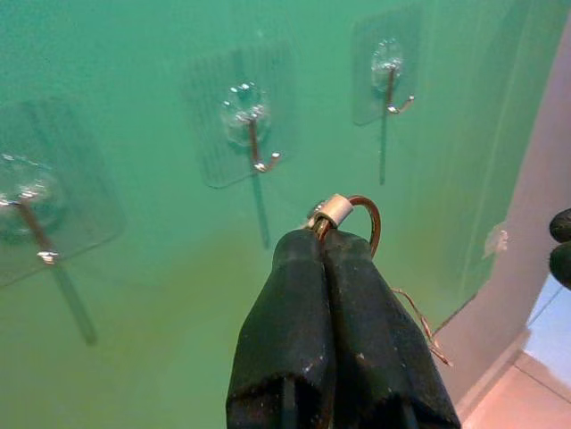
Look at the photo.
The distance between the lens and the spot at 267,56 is 134 mm.
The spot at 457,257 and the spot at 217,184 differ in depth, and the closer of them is the spot at 217,184.
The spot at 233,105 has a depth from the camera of 135 mm.
